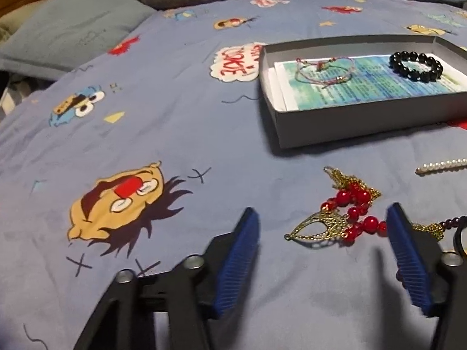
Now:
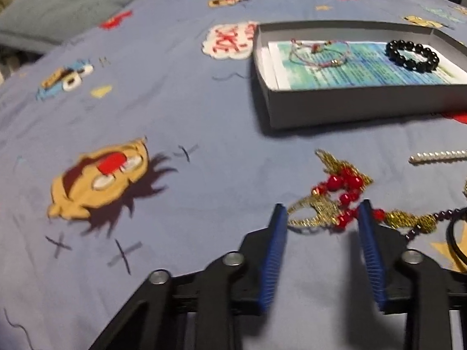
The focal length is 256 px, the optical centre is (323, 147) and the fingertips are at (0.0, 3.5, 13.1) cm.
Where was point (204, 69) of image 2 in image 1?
[213, 93]
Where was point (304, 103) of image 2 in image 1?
[311, 121]
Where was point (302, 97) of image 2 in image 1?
[309, 116]
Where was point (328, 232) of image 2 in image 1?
[337, 246]
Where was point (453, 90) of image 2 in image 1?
[457, 98]
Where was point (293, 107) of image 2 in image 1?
[301, 126]
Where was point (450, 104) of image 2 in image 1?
[455, 112]
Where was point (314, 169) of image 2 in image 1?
[324, 186]
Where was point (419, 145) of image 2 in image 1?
[425, 156]
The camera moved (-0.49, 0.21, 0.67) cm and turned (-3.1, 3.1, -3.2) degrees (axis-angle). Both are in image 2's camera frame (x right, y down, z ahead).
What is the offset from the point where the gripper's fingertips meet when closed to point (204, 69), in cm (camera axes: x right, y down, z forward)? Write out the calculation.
Same point in image 1: (213, 93)
Lens distortion: too large to triangulate
Estimated depth ≈ 26.4 cm
Right of the camera ≈ -13.8 cm
Down from the camera ≈ -9.0 cm
From the fingertips = (right, down, depth) - fingertips = (-13.8, -9.0, 26.4) - (0.0, 3.5, 13.1) = (-13.8, -12.5, 13.3) cm
Between the fingers? no
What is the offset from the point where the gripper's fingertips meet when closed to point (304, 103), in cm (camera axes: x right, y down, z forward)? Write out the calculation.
Same point in image 1: (311, 121)
Lens distortion: small
Corrected for the turn = (311, 121) rotated by (3.1, -3.1, 3.2) degrees = (299, 106)
Shift in x = 299 - 304 = -5 px, too small to triangulate
Estimated depth ≈ 18.9 cm
Right of the camera = (x - centre x) · depth / focal length = (304 - 323) · 18.9 / 256 = -1.4 cm
Down from the camera = (y - centre y) · depth / focal length = (103 - 147) · 18.9 / 256 = -3.2 cm
From the fingertips = (right, down, depth) - fingertips = (-1.4, -3.2, 18.9) - (0.0, 3.5, 13.1) = (-1.4, -6.7, 5.8) cm
Between the fingers? no
